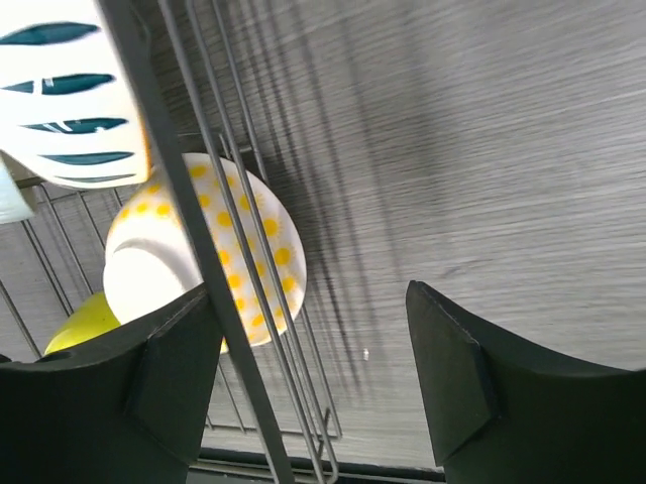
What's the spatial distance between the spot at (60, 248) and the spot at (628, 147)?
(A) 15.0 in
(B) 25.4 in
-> (A) 15.0 in
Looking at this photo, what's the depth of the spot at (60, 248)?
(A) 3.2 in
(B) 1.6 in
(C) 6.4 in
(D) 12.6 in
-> (D) 12.6 in
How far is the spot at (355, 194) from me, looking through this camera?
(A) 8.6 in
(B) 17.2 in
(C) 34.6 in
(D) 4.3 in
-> (A) 8.6 in
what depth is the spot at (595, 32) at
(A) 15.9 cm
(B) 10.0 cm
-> (A) 15.9 cm
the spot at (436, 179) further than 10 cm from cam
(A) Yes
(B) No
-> (A) Yes
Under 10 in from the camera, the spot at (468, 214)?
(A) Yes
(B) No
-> (A) Yes
